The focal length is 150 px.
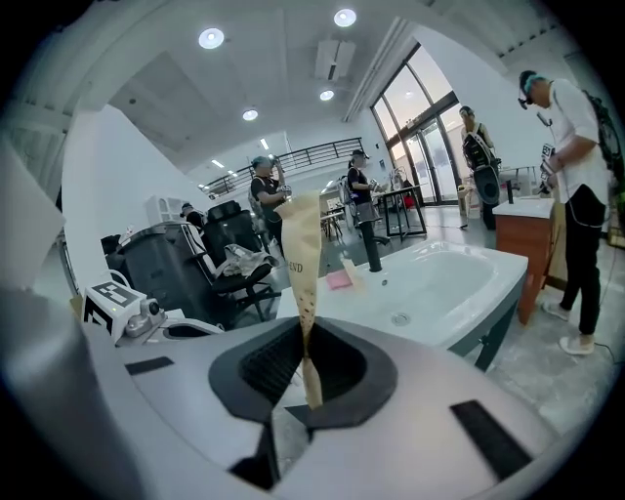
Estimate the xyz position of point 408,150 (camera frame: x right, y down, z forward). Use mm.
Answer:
(3195, -3162, 3833)

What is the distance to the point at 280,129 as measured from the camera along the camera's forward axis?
5010mm

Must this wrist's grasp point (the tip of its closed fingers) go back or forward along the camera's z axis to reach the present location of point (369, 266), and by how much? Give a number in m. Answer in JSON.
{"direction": "forward", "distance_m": 0.420}

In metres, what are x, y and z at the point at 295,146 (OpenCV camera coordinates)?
(-0.673, -4.197, 5.490)

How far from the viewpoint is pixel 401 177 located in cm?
437.5

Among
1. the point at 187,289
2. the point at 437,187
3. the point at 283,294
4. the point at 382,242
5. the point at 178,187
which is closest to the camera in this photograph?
the point at 382,242

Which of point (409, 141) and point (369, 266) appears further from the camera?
point (409, 141)

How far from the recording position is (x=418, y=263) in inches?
17.12

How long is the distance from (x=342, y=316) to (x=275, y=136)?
6.905 meters

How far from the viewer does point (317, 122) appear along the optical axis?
5.076 m

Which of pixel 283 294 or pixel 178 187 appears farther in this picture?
pixel 178 187

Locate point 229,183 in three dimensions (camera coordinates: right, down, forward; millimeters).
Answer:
(-3559, -2761, 5613)

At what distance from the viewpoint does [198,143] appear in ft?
14.235

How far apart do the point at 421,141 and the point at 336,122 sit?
3650 millimetres

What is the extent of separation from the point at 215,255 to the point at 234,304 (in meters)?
0.555

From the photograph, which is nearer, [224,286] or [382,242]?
[382,242]

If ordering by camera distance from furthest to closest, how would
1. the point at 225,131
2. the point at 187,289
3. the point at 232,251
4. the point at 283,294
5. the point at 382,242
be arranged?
1. the point at 225,131
2. the point at 232,251
3. the point at 187,289
4. the point at 283,294
5. the point at 382,242

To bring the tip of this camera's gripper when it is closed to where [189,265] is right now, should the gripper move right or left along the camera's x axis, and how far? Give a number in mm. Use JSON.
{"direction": "left", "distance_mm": 965}

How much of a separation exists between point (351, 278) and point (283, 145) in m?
6.718

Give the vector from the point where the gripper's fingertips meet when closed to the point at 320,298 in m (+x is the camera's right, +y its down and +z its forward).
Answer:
(0.036, 0.105, 0.333)

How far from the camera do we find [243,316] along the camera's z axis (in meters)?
1.324

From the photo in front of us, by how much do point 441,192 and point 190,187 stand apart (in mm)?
6730

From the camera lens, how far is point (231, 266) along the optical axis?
48.30 inches

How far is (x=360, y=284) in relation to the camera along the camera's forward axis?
431mm

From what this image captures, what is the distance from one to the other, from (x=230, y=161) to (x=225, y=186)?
1074 millimetres

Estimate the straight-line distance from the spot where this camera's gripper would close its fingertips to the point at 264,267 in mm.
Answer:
1110

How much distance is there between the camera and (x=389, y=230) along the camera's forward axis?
7.705 feet
